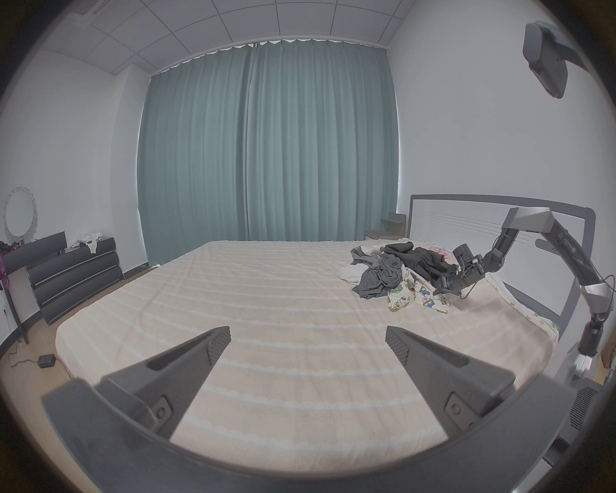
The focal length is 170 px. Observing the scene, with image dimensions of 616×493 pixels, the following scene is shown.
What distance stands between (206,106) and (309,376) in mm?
2478

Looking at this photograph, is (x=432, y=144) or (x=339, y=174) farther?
(x=339, y=174)

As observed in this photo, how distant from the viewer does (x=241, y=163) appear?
1.576 meters

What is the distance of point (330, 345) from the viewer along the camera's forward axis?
1.256ft

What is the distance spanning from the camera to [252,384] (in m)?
0.266

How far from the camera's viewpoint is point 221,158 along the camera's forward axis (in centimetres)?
155.4

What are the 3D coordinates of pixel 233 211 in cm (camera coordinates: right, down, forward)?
(-80.1, -37.8, 170.0)

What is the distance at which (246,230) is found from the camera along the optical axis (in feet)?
5.771

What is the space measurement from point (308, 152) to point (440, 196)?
1285mm

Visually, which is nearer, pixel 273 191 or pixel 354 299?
pixel 354 299

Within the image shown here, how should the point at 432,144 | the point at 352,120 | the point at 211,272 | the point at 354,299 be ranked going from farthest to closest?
1. the point at 352,120
2. the point at 432,144
3. the point at 211,272
4. the point at 354,299

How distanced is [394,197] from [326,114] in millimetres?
1188

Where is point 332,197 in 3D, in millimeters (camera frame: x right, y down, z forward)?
(266, -510, 1696)

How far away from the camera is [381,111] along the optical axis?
4.800 feet

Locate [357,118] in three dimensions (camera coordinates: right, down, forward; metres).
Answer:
(0.547, -1.391, 1.498)

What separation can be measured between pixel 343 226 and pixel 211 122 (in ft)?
6.296

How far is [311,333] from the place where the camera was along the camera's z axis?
0.427 metres

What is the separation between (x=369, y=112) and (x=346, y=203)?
1.105 metres

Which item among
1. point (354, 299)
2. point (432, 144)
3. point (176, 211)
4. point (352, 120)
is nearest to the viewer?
point (354, 299)

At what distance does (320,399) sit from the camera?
0.800 ft

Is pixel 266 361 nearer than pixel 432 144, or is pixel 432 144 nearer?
pixel 266 361

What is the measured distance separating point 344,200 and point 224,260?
1310mm

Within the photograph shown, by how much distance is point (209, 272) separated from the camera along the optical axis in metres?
0.818
